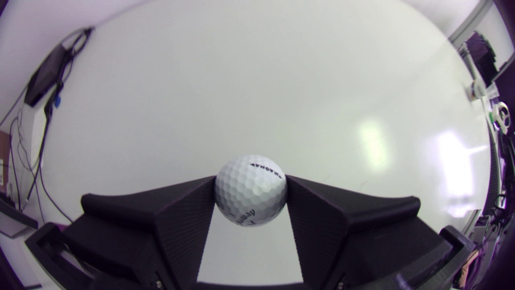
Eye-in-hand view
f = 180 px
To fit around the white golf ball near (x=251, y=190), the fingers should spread 1.9 inches.
